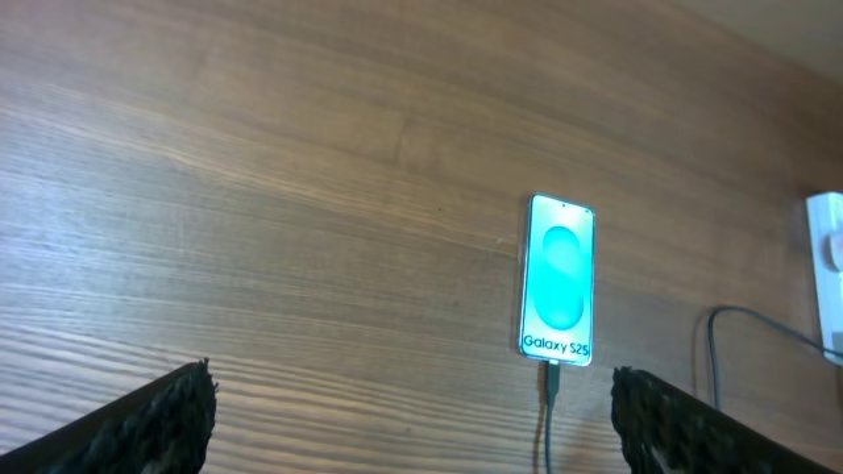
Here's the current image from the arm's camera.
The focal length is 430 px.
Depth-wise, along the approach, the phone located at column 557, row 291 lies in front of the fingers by 24.6 cm.
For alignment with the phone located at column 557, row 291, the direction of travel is right.
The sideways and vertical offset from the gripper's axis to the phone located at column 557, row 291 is 11.9 cm to the right and 13.5 cm down.
